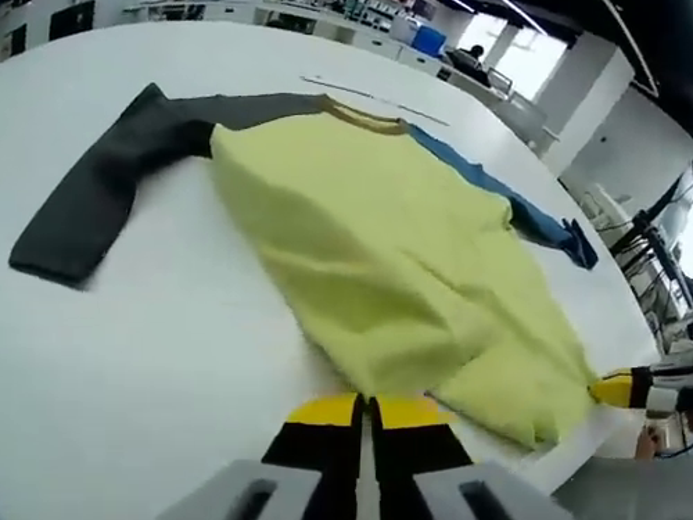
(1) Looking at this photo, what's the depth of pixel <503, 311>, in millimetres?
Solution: 205mm
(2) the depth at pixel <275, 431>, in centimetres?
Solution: 11.4cm
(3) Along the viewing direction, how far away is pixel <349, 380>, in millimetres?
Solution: 133mm
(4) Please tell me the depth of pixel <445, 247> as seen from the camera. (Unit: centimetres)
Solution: 23.2cm
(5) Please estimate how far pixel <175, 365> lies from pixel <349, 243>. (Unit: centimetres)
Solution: 11.3cm
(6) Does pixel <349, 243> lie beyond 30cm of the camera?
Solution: No
